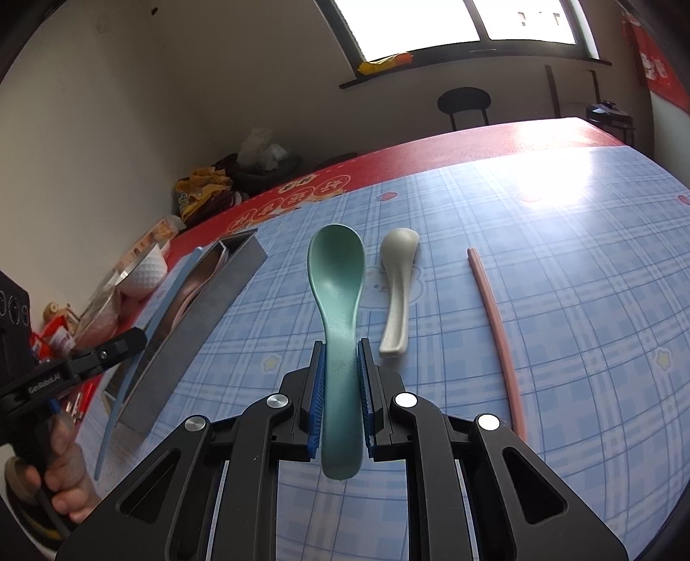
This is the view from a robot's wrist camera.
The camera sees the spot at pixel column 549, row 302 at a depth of 13.4 cm.
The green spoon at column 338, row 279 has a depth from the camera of 15.6 cm.
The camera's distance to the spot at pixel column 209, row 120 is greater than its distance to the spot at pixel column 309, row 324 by 90.0 cm.
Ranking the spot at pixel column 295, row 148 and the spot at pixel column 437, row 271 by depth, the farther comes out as the spot at pixel column 295, row 148.
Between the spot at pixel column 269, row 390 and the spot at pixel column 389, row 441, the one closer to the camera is the spot at pixel column 389, row 441.
